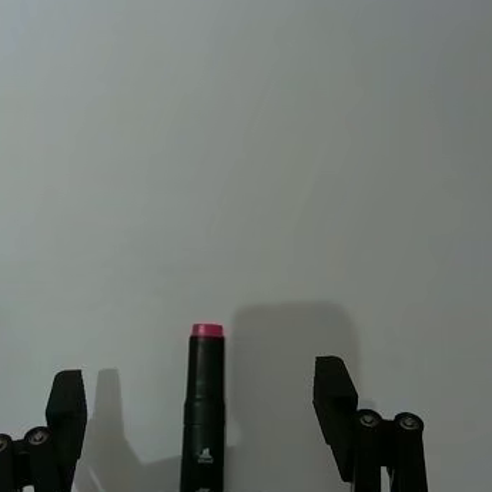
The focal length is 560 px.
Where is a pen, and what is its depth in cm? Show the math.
Pixel: (204, 404)
Edge pixels: (184, 410), (225, 411)
Size in the image = √((225 − 184)² + (411 − 410)²) = 41 px
True size ≈ 1.5 cm
Depth = focal length × true size / size in the image = 560 × 1.5 / 41 = 20.5 cm
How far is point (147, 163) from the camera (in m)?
0.25
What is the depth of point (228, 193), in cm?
24.5
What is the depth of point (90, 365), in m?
0.22
